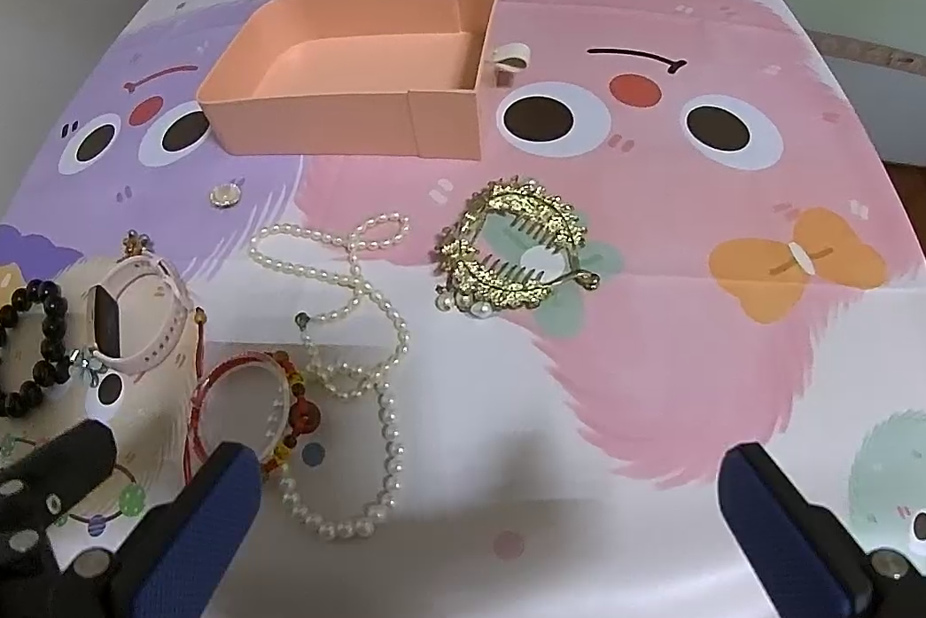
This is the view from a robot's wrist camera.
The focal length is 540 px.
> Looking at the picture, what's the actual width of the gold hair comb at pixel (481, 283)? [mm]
74
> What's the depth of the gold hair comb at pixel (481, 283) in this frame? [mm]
250
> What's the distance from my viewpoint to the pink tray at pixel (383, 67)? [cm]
34.3
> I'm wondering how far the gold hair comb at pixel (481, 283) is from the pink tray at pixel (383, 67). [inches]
7.4
